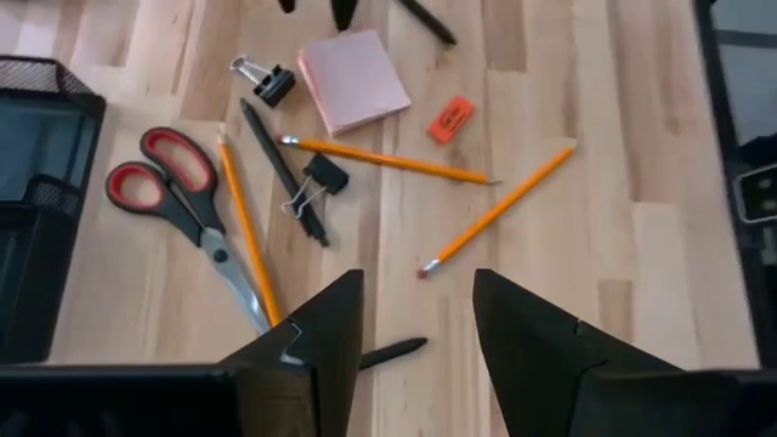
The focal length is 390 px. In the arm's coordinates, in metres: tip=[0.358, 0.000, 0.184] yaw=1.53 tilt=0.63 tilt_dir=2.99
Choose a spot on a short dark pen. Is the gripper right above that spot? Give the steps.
Short dark pen: pixel (389, 355)
Going straight down, the gripper lands at: (385, 317)
Error right in the image ≈ 0.002 m
Error up in the image ≈ -0.028 m
Image right, in the arm's axes = (cos(yaw), sin(yaw)) = (cos(1.53), sin(1.53)) = (0.041, 0.999)
Image up, in the arm's axes = (-sin(yaw), cos(yaw)) = (-0.999, 0.041)
Move = error right * image right + error up * image up = 0.002 * (0.041, 0.999) + (-0.028) * (-0.999, 0.041) = (0.028, 0.001) m
Target = tip + move = (0.358, 0.000) + (0.028, 0.001) = (0.386, 0.001) m
Length of the move = sqrt(0.028^2 + 0.001^2) = 0.028 m
Lined up (within 0.02 m)? 0.028 >= 0.02, so no
